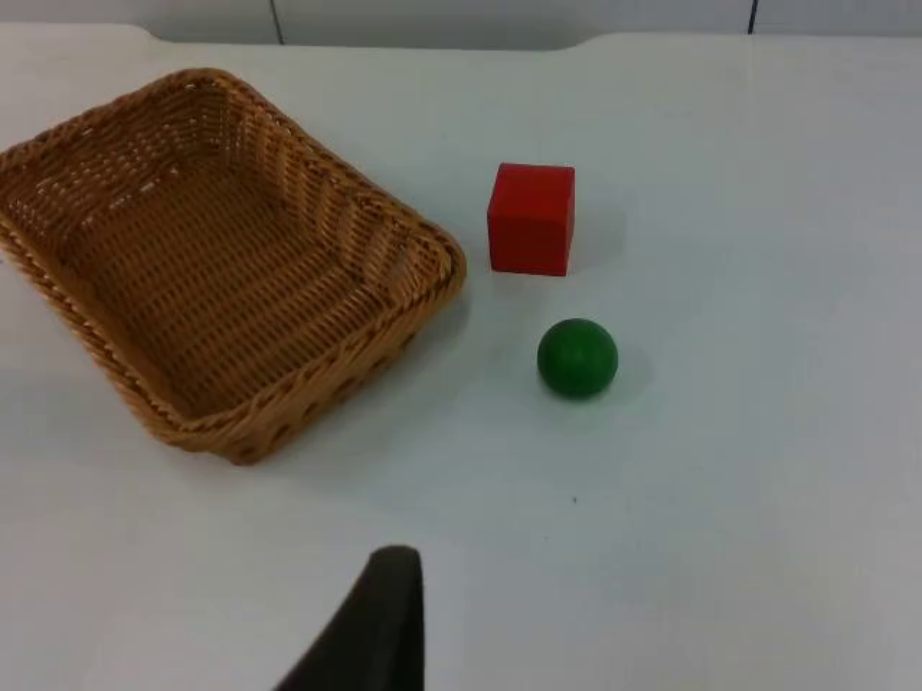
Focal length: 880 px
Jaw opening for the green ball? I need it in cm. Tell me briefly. About 4.3 cm, judging by the image.
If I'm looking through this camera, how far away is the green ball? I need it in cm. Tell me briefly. Estimated at 45.6 cm.
